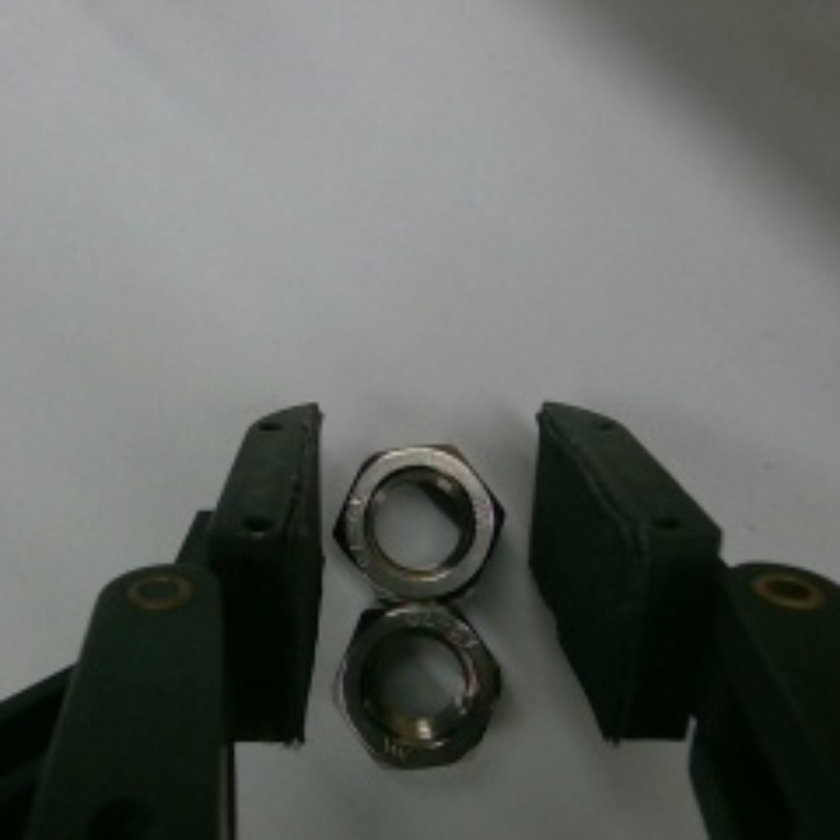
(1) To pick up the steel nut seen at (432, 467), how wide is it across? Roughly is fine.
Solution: Roughly 2 cm
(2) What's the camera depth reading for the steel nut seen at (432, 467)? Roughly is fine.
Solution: Roughly 10 cm
